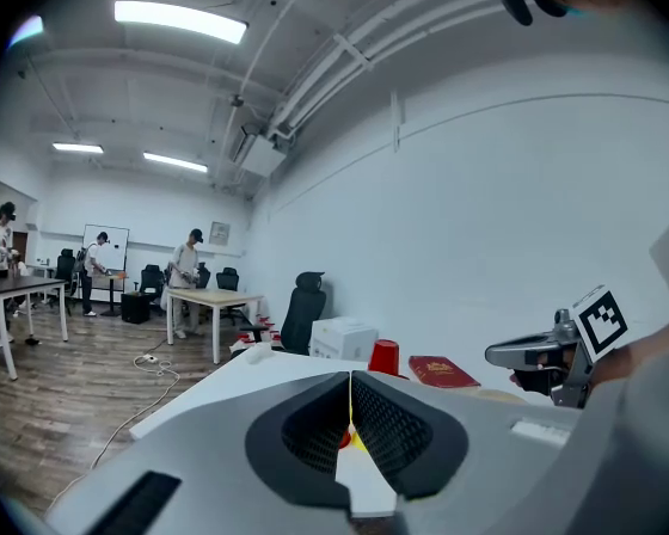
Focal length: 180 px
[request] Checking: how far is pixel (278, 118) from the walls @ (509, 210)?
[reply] 2.37 metres
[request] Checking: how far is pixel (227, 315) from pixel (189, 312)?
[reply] 1.19 metres
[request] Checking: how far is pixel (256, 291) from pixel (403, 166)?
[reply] 3.15 metres
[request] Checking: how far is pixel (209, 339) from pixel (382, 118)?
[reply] 3.54 metres
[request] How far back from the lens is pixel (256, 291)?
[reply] 3.30 metres
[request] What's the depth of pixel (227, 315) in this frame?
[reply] 3.66 metres
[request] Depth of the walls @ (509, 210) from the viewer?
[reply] 0.59 metres
